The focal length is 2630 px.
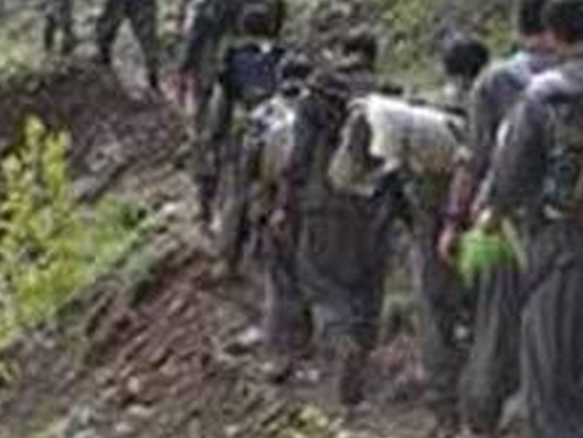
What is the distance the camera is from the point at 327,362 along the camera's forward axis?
12304 millimetres

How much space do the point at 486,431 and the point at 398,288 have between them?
285 cm

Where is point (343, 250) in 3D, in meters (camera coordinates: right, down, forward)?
(0.22, 0.14, 11.26)

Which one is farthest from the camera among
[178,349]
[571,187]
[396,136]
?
[178,349]

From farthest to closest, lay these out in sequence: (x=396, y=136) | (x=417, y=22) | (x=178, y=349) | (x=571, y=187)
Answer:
(x=417, y=22), (x=178, y=349), (x=396, y=136), (x=571, y=187)

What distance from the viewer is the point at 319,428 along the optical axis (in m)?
11.1

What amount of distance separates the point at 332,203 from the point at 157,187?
5.36 meters

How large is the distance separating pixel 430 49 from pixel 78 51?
324 centimetres

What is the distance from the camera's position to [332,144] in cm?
1120

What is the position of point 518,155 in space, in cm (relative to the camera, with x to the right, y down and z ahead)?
(73, -21, 867)

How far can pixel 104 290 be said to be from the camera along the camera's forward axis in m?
14.8

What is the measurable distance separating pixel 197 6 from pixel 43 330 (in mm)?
2116

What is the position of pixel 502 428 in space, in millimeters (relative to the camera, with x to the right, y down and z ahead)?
(805, 803, 10237)

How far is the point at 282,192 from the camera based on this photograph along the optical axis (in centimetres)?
1155

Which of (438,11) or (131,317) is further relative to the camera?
(438,11)

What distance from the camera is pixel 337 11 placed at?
18.1m

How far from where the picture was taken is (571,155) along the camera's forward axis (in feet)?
28.2

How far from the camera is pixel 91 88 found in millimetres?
18388

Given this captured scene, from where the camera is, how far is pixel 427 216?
1033 cm

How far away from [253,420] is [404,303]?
959mm

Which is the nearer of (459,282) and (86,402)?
(459,282)

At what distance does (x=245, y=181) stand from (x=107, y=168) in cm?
422

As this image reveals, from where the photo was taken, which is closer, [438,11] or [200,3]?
[200,3]
